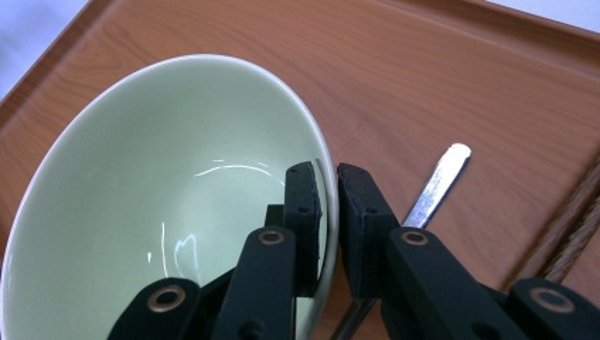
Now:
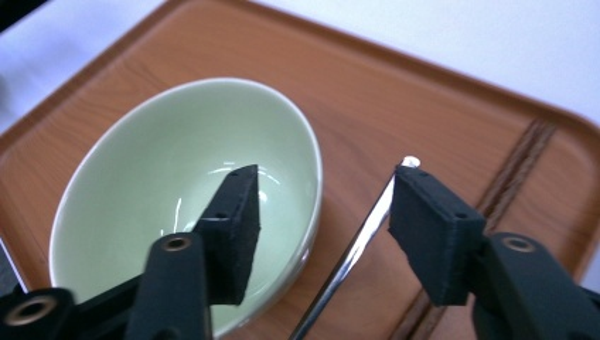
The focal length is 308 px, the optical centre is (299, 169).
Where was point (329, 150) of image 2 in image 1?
[349, 135]
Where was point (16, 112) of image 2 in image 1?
out of view
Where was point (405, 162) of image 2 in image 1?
[449, 151]
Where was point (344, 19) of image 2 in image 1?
out of view
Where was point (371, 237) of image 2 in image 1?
hidden
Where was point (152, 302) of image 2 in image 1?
on the gripper
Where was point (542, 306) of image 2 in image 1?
on the gripper
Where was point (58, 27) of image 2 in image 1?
out of view
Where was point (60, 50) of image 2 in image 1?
[34, 16]
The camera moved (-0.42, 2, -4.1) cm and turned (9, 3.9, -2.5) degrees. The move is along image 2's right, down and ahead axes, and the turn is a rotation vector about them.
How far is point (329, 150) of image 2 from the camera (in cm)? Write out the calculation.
Same point in image 1: (349, 135)
Lens distortion: small
Without the rotation = (349, 135) rotated by (-9, -3.9, 2.5) degrees = (328, 185)
Disparity in y = 185 − 150 = 35 px
Pixels from centre = 185 − 169 = 16 px
Depth = (focal length × move down − pixels from centre × move ahead) ÷ disparity = (308 × 2 − 16 × (-4.1)) ÷ 35 = (616 − (-65.6)) ÷ 35 = 681.6 ÷ 35 = 19.5 cm
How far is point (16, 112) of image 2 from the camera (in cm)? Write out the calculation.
Same point in image 1: out of view, so can't triangulate
Depth ≈ 29.6 cm
